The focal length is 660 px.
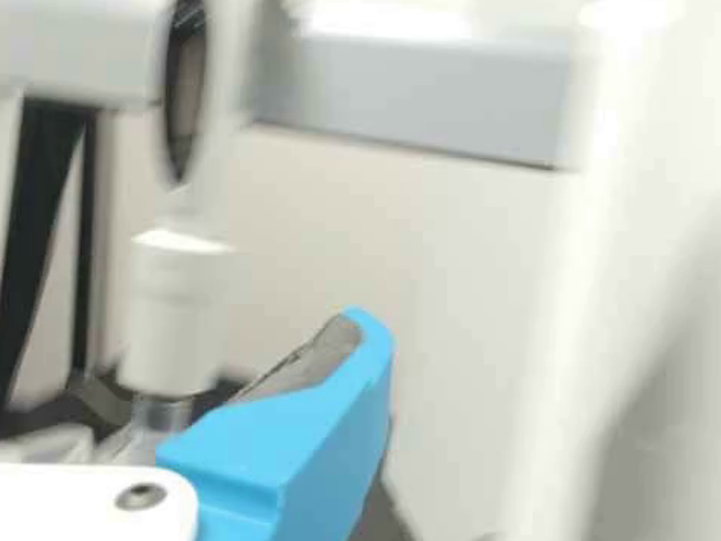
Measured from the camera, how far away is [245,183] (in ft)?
3.556

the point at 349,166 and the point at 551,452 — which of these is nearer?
the point at 551,452

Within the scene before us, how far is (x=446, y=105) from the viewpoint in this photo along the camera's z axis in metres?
0.245

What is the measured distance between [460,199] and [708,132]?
214 millimetres

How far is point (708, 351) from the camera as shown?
0.265m

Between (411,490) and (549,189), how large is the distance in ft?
0.882

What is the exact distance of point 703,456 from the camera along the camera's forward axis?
26.5 centimetres

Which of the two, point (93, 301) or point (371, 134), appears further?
point (93, 301)

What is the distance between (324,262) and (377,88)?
2.709ft

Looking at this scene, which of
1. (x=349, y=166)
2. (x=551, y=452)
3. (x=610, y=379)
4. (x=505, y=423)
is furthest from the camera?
(x=349, y=166)

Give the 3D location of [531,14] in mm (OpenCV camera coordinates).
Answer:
(102, -154, 397)

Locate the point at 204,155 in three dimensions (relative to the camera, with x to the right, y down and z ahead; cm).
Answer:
(-5.7, -4.2, 24.3)

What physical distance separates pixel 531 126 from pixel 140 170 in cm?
100.3

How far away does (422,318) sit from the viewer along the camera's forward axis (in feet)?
1.737

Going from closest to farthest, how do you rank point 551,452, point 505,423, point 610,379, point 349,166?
point 551,452 < point 610,379 < point 505,423 < point 349,166

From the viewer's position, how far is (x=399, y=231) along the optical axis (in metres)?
1.025

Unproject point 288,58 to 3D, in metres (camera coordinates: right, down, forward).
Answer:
(-0.028, -0.084, 0.260)

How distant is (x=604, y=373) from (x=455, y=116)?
154mm

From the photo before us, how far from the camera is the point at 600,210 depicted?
0.223 metres

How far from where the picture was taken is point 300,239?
107.7 centimetres

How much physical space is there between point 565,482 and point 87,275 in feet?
3.557

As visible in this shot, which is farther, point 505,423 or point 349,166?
point 349,166

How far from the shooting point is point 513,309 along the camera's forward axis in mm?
393
